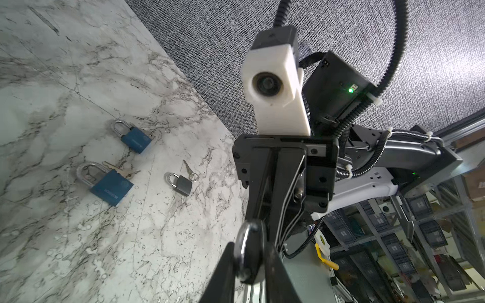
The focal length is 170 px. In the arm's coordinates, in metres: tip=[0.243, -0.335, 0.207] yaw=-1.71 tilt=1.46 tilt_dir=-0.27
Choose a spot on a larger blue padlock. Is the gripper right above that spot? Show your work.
Larger blue padlock: pixel (111, 187)
Going straight down, the gripper lands: below the image
Gap right in the image ≈ -0.064 m
Gap up in the image ≈ 0.114 m
Image right, in the arm's axes = (cos(yaw), sin(yaw)) = (cos(-1.71), sin(-1.71)) = (-0.139, -0.990)
Image up, in the arm's axes = (-sin(yaw), cos(yaw)) = (0.990, -0.139)
Move = gap right × image right + gap up × image up = -0.064 × (-0.139, -0.990) + 0.114 × (0.990, -0.139) = (0.122, 0.048) m
Target = tip + move = (0.243, -0.335) + (0.122, 0.048) = (0.365, -0.287) m
Distance to move = √(0.122² + 0.048²) = 0.131 m
Lined up (within 0.02 m)? 0.131 ≥ 0.02, so no
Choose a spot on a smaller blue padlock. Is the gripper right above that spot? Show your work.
Smaller blue padlock: pixel (136, 139)
Going straight down, the gripper lands: below the image
Gap right in the image ≈ -0.081 m
Gap up in the image ≈ 0.207 m
Image right, in the arm's axes = (cos(yaw), sin(yaw)) = (cos(-1.71), sin(-1.71)) = (-0.139, -0.990)
Image up, in the arm's axes = (-sin(yaw), cos(yaw)) = (0.990, -0.139)
Move = gap right × image right + gap up × image up = -0.081 × (-0.139, -0.990) + 0.207 × (0.990, -0.139) = (0.216, 0.051) m
Target = tip + move = (0.243, -0.335) + (0.216, 0.051) = (0.459, -0.284) m
Distance to move = √(0.216² + 0.051²) = 0.222 m
Lined up (within 0.02 m)? 0.222 ≥ 0.02, so no
